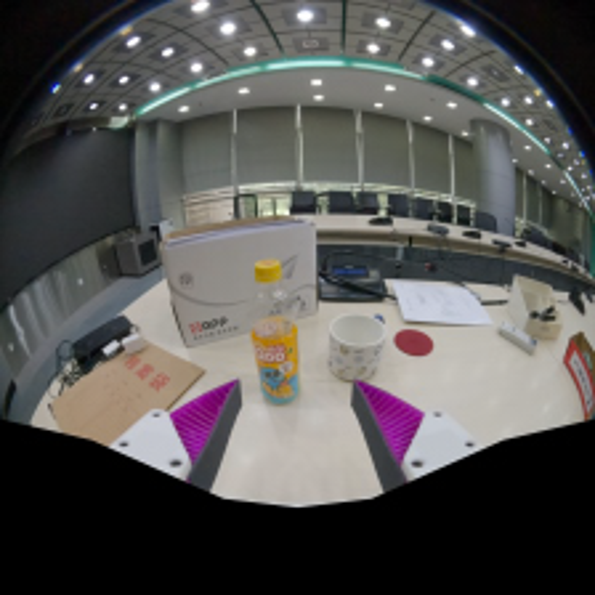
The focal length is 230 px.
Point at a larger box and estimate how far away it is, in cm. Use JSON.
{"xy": [208, 269], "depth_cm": 40.1}
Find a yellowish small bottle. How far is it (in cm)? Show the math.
Pixel: (274, 314)
Edges: (253, 332), (295, 331)
Size in pixels = sqrt((295 - 253)^2 + (332 - 331)^2) = 42 px
Real size: about 5.2 cm
Distance = focal length * real size / size in pixels = 230 * 5.2 / 42 = 28.5 cm
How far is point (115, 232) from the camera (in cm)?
294.2
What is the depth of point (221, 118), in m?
3.730
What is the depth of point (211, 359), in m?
0.423
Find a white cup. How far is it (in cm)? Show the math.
Pixel: (346, 346)
Edges: (330, 346), (381, 346)
Size in pixels = 381 - 330 = 51 px
Real size: about 7.8 cm
Distance = focal length * real size / size in pixels = 230 * 7.8 / 51 = 35.2 cm
